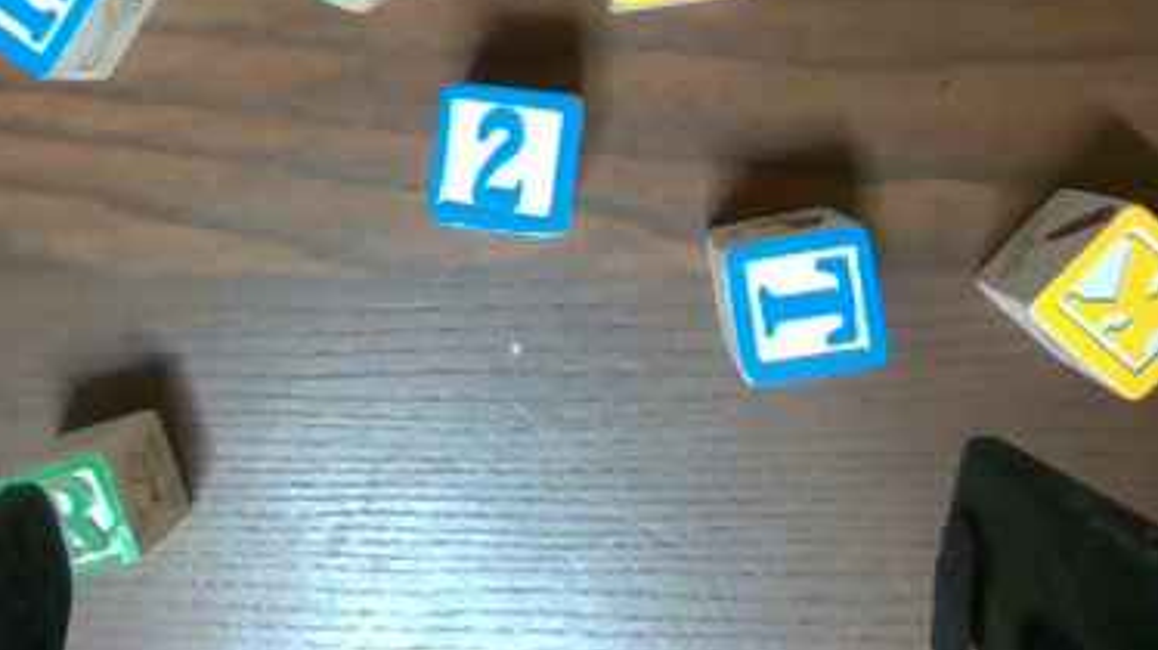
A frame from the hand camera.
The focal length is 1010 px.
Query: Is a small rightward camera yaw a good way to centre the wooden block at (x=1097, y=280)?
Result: yes
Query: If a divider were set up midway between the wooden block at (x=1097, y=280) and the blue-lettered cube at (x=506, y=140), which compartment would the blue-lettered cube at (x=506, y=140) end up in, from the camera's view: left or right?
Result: left
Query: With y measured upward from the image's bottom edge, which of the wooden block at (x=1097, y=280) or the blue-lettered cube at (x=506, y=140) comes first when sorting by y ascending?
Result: the wooden block
